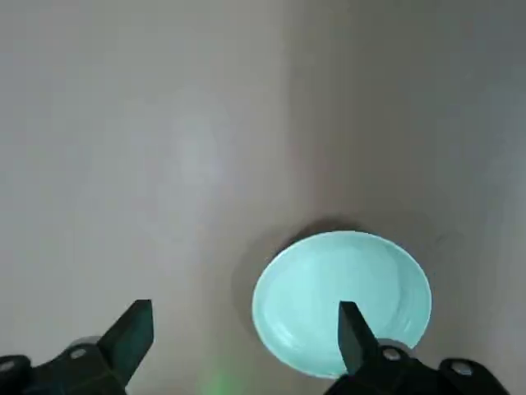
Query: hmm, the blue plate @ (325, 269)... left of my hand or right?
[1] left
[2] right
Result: [2]
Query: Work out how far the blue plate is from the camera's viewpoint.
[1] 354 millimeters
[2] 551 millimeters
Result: [1]
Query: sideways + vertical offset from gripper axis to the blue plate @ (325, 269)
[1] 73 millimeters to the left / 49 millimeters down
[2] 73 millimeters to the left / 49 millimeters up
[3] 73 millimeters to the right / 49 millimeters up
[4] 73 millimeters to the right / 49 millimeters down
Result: [4]
